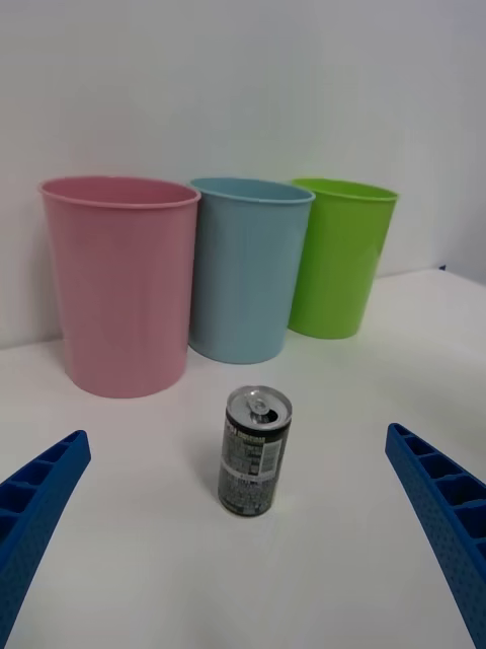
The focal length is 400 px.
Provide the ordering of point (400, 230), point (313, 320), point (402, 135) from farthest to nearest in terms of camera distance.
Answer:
1. point (400, 230)
2. point (402, 135)
3. point (313, 320)

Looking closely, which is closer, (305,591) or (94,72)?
(305,591)

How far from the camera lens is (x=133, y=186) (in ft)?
1.635

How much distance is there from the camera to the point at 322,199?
0.545 m

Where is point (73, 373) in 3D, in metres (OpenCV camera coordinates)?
(-0.200, 0.056, 0.473)

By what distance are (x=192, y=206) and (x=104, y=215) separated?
3.61 inches

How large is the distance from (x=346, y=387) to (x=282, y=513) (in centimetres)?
22.4

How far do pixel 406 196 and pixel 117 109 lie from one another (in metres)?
0.614

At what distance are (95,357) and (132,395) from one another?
0.063 meters

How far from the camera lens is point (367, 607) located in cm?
28.4

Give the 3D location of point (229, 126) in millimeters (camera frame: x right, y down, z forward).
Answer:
(-17, -281, 556)

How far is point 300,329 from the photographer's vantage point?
2.121 ft

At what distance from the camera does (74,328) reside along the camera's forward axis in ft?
1.423

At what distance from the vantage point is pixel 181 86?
0.500m

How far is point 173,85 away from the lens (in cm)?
49.4

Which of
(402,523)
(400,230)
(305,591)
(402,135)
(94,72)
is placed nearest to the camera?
(305,591)

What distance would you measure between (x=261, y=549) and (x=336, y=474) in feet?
0.374

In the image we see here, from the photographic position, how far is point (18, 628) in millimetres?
256

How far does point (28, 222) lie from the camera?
1.561 feet

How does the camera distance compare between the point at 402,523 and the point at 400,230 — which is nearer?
the point at 402,523

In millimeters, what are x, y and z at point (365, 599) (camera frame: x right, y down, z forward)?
(90, 200, 288)

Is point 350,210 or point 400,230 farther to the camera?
point 400,230

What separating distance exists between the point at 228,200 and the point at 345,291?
250 mm
